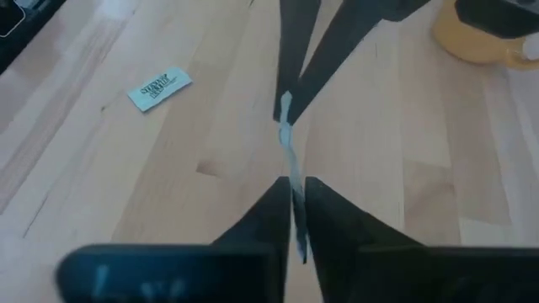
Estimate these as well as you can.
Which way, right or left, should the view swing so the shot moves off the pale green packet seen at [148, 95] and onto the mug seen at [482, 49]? right
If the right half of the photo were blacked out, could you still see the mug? no
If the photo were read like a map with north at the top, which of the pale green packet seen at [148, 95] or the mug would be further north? the mug
